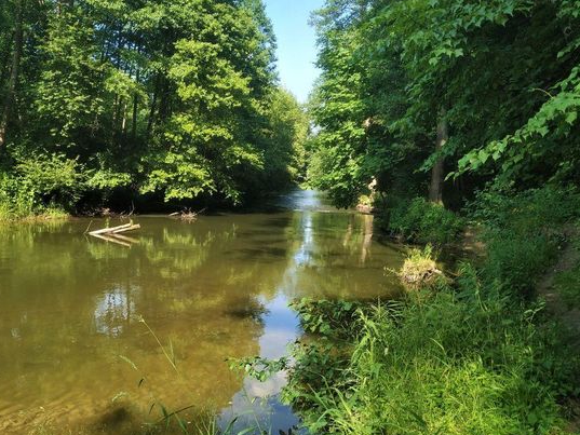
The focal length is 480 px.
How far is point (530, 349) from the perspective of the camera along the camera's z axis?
3.96 meters

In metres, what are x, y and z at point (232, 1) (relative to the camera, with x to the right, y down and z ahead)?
(-3.30, -12.41, 27.19)

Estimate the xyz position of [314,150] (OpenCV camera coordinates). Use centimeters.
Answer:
(121, -331, 2364)

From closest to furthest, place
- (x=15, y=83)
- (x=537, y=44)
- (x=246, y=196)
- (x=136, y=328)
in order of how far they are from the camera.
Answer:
(x=537, y=44)
(x=136, y=328)
(x=15, y=83)
(x=246, y=196)

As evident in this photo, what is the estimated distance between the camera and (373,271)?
40.4 ft

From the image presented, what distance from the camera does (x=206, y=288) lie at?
10309mm

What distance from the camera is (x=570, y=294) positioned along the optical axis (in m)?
6.22

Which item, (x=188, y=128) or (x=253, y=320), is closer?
(x=253, y=320)

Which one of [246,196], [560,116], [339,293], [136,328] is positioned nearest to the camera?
[560,116]

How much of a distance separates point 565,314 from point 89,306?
7.56 metres

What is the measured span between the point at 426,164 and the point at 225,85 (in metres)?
18.7

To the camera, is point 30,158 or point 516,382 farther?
point 30,158

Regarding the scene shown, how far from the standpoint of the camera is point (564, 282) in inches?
263

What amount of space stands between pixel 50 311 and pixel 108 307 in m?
0.98

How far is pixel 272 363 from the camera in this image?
4741 millimetres

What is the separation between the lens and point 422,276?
10.8 m

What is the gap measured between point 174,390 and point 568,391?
3.98 metres

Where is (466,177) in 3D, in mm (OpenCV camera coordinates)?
(7309, -1666, 20250)

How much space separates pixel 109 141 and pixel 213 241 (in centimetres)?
1108

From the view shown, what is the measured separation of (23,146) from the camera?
66.3ft

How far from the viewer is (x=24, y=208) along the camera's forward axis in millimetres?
19410

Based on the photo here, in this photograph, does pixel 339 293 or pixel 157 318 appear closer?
pixel 157 318

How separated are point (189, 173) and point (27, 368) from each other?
677 inches
